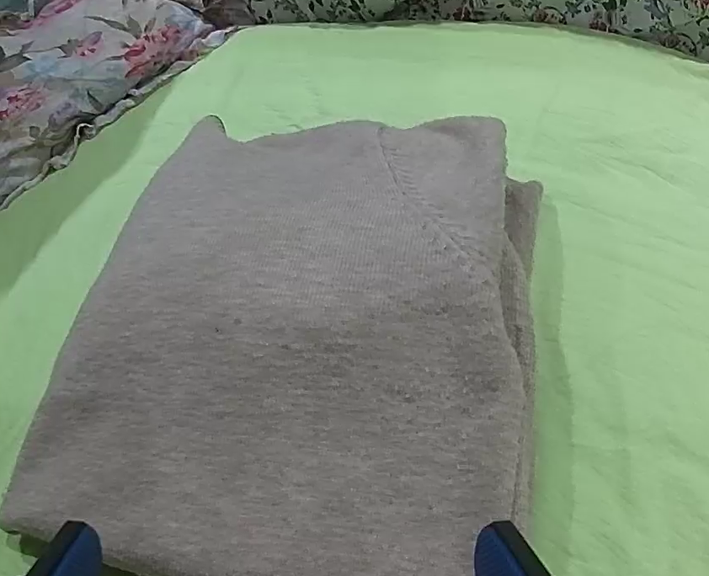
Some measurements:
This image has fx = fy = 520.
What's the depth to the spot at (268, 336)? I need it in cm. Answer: Maybe 21.0 cm.
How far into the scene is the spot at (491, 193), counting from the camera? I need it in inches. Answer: That's 9.9 in.
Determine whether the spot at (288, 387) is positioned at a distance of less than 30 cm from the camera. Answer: Yes
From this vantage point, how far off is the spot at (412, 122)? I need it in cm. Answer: 40.3 cm from the camera.
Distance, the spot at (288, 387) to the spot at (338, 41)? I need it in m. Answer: Around 0.452 m.
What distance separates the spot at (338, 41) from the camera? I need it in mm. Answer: It's roughly 525 mm from the lens.
